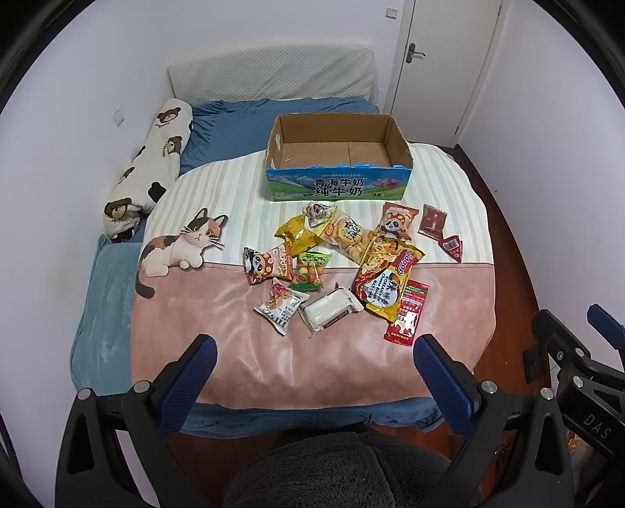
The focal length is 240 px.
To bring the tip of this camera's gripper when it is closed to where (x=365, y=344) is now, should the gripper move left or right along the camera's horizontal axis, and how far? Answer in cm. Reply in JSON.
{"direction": "right", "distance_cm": 10.1}

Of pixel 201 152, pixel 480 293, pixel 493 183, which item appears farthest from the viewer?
pixel 493 183

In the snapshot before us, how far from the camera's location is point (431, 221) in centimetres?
51.1

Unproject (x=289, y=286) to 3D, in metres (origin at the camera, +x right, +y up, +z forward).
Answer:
(-0.048, -0.039, 0.483)

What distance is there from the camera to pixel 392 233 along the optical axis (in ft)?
1.627

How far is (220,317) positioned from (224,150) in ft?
3.419

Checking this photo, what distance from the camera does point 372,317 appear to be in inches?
17.98

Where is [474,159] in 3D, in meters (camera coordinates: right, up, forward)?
(1.556, 1.037, 1.747)

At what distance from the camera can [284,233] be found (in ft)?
1.668

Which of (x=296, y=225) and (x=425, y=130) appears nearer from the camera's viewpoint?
(x=296, y=225)

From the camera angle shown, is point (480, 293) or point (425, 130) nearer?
point (480, 293)

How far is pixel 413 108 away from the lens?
1618mm

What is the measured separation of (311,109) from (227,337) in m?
1.460

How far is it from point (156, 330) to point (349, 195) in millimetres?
532

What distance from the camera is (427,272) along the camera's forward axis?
472 millimetres

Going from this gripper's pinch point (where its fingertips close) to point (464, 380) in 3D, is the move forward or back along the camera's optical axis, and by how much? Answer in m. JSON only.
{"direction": "back", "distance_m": 0.057}

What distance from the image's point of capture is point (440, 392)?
0.084 meters

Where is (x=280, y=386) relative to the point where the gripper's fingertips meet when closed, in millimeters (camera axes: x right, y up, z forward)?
(-63, -196, 288)

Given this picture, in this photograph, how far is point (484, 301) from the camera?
0.453 metres

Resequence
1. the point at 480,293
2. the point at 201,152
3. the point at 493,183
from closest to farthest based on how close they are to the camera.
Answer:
1. the point at 480,293
2. the point at 201,152
3. the point at 493,183

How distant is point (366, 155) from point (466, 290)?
451 millimetres

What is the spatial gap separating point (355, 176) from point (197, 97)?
157.6 cm

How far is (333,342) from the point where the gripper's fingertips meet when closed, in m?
0.332

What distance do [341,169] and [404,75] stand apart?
5.502 ft

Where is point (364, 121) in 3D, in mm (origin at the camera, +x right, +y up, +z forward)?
(145, 412, 579)

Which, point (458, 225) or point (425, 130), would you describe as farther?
point (425, 130)

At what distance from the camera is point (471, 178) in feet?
5.852
